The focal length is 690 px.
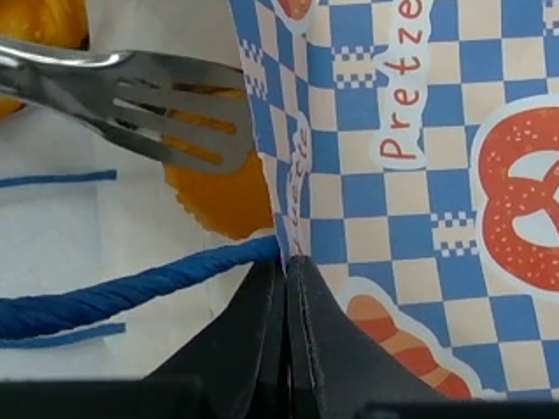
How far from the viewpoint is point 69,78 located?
0.787 feet

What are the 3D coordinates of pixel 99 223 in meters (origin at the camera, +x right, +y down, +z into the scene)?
(-0.092, 0.007, 0.354)

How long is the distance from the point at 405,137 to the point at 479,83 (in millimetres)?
28

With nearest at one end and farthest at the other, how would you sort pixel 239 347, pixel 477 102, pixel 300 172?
pixel 239 347 < pixel 300 172 < pixel 477 102

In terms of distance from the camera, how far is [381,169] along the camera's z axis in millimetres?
190

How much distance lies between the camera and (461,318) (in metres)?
0.188

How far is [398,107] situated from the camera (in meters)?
0.193

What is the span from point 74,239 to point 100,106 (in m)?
0.123

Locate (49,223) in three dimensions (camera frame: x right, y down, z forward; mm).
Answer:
(-117, 7, 353)

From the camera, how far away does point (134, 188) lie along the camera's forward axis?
1.174 ft

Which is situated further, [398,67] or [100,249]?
[100,249]

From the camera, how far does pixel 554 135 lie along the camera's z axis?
19.8cm

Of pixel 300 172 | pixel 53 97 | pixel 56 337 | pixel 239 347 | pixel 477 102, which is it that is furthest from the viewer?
pixel 56 337

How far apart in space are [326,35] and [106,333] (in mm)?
212

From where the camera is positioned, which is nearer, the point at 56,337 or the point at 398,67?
the point at 398,67

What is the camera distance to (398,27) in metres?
0.194

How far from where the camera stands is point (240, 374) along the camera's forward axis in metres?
0.084

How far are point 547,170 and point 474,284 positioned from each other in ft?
0.132

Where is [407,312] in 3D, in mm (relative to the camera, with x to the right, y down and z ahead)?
(34, 27, 184)

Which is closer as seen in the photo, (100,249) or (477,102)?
(477,102)

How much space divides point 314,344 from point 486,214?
0.113 metres

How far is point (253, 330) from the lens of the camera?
100 millimetres

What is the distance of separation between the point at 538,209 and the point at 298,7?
0.292 ft
